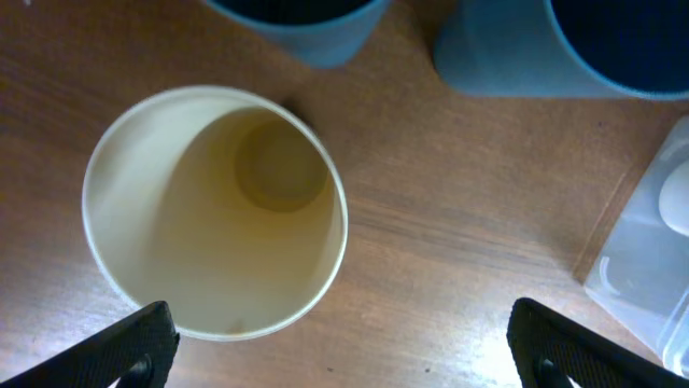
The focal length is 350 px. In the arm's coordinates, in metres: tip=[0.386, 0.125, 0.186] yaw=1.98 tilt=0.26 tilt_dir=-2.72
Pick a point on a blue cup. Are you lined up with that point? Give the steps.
Blue cup: pixel (522, 47)
Where the gripper would land: (342, 273)
Offset right in the image: about 0.069 m
Offset up in the image: about 0.082 m
Image right, in the arm's axes = (cos(yaw), sin(yaw)) = (cos(1.98), sin(1.98)) = (-0.398, 0.917)
Image up, in the arm's axes = (-sin(yaw), cos(yaw)) = (-0.917, -0.398)
Move = offset right * image right + offset up * image up = 0.069 * (-0.398, 0.917) + 0.082 * (-0.917, -0.398) = (-0.103, 0.031) m
Goal = tip + move = (0.386, 0.125) + (-0.103, 0.031) = (0.283, 0.156) m
Distance to move = sqrt((-0.103)^2 + 0.031^2) = 0.108 m
Lined up (within 0.02 m)? 0.108 >= 0.02, so no
